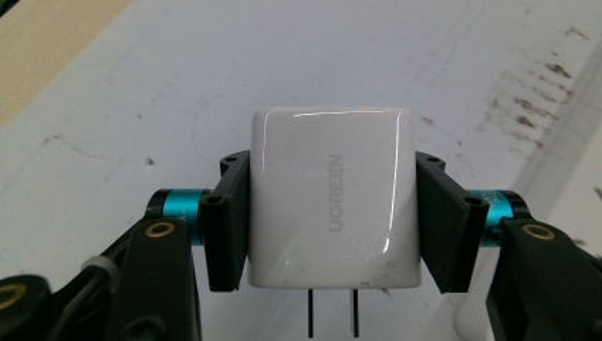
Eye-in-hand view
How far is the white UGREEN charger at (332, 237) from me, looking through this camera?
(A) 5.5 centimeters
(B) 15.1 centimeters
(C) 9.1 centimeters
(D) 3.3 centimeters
C

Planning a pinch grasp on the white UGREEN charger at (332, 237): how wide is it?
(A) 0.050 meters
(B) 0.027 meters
A

